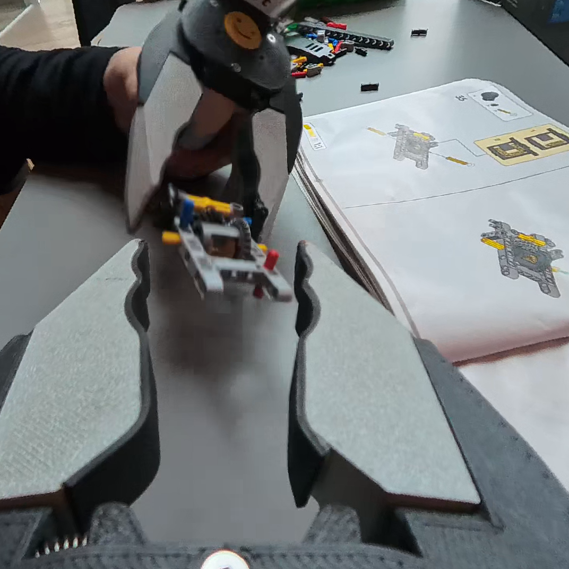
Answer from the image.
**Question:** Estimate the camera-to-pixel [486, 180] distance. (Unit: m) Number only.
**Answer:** 0.31

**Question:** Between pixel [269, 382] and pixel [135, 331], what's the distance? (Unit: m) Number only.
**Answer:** 0.13

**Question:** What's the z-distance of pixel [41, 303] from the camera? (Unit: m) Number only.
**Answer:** 0.25

